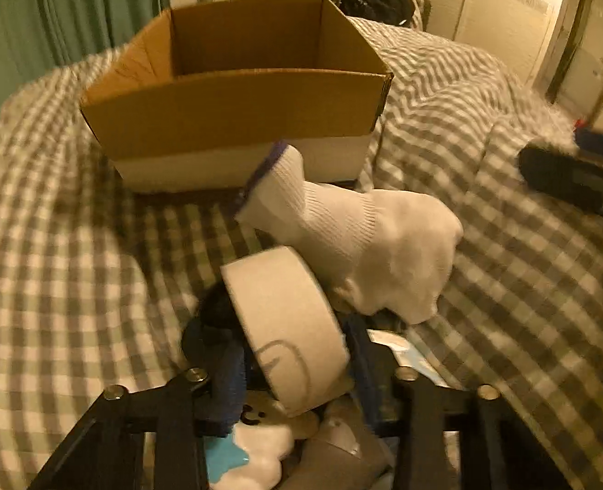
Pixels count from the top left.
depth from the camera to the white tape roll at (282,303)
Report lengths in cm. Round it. 10 centimetres
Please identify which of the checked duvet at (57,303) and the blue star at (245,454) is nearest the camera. The blue star
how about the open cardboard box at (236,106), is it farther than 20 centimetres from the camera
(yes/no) No
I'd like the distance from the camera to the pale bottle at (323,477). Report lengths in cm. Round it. 9 centimetres
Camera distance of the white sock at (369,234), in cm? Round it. 14 centimetres
